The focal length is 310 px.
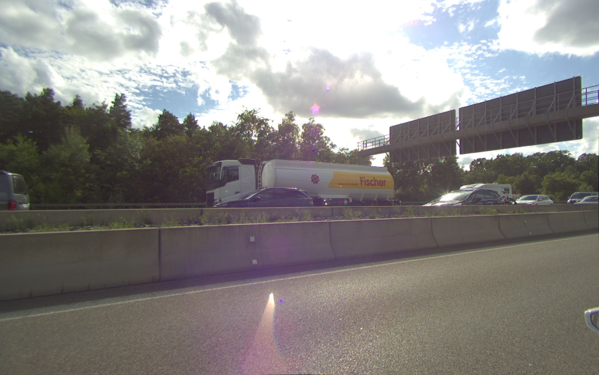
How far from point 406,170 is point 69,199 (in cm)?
4897

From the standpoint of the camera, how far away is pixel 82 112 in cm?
4919

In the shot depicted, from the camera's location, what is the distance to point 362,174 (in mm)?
21118

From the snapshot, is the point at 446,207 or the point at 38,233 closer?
the point at 38,233

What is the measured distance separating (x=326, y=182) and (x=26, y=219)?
613 inches

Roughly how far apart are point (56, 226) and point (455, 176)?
59237 millimetres

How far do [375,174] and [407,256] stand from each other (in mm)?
14993

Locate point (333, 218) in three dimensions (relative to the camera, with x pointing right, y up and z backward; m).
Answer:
(0.73, -0.64, -7.05)

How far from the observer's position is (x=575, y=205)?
16.9m

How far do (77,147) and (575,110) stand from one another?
39731 millimetres

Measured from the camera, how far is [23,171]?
85.6 ft

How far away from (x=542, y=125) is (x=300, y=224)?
83.8ft

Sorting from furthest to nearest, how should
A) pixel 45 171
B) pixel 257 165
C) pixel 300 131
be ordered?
1. pixel 300 131
2. pixel 45 171
3. pixel 257 165

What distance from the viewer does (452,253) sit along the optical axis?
295 inches

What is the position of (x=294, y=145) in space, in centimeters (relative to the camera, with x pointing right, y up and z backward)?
(-100, 596, -4282)

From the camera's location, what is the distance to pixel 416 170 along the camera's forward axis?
54.5 m

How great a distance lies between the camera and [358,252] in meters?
7.13

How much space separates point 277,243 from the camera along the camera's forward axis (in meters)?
6.25

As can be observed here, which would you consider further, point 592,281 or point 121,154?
point 121,154

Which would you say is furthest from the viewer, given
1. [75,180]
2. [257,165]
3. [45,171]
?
[45,171]

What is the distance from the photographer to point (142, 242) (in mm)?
5047

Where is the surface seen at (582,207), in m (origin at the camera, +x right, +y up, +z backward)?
(15.81, -0.93, -17.30)
